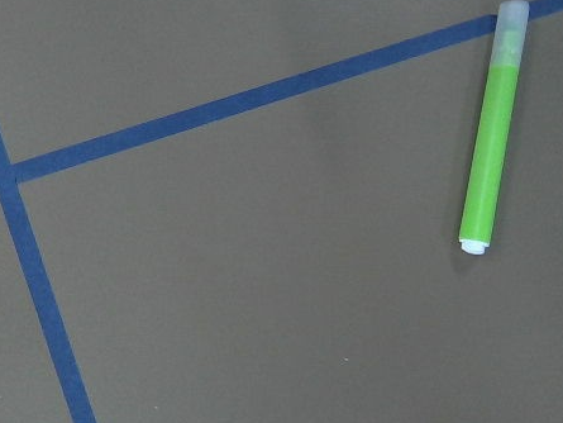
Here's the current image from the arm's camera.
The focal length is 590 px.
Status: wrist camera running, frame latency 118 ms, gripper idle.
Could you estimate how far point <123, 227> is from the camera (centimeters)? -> The depth of point <123, 227> is 29.4 cm.
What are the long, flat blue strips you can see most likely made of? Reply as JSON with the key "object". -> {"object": "tape"}
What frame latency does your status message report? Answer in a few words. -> 118 ms
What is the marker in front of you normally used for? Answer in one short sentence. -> It is used for writing, drawing or colouring.
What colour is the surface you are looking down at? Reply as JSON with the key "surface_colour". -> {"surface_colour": "grey"}
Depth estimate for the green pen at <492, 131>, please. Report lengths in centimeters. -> Measured from the camera, the green pen at <492, 131> is 30.6 cm away.
